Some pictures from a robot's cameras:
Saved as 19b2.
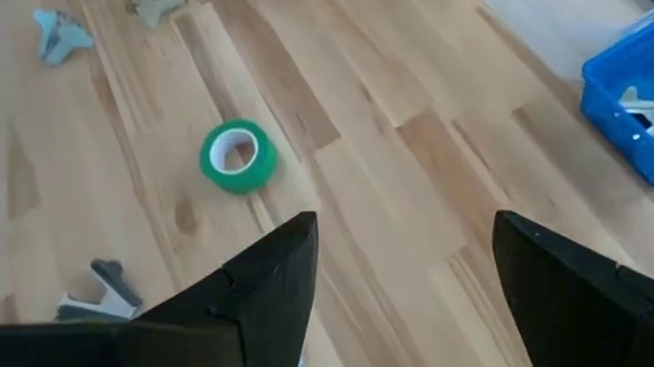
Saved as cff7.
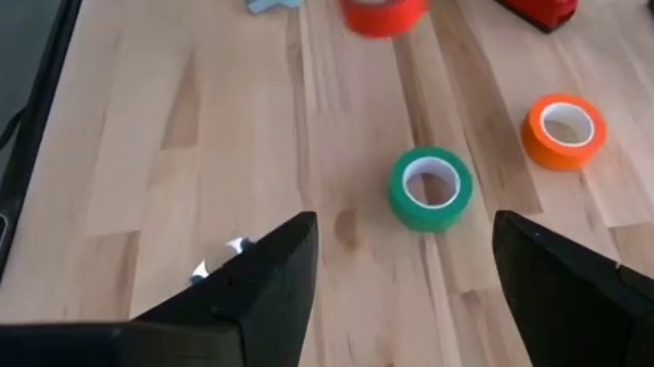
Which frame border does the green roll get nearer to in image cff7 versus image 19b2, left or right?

Right

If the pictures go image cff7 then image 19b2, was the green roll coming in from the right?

Yes

